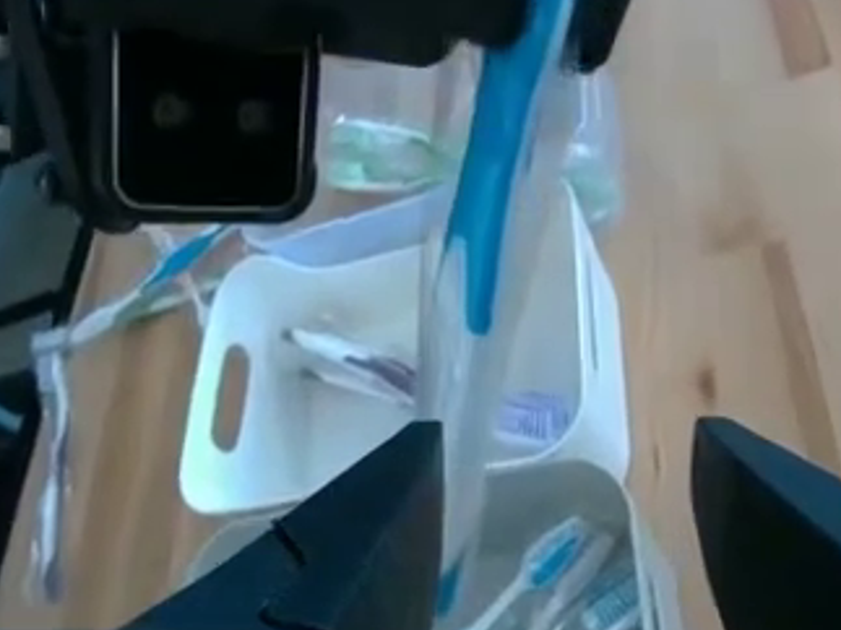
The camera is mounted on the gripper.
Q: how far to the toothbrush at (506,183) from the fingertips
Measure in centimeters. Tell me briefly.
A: I estimate 3.8 centimeters.
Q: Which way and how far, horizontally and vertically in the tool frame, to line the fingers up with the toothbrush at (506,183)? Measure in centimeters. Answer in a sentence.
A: The gripper should go 1.1 centimeters to the left and 3.3 centimeters up.
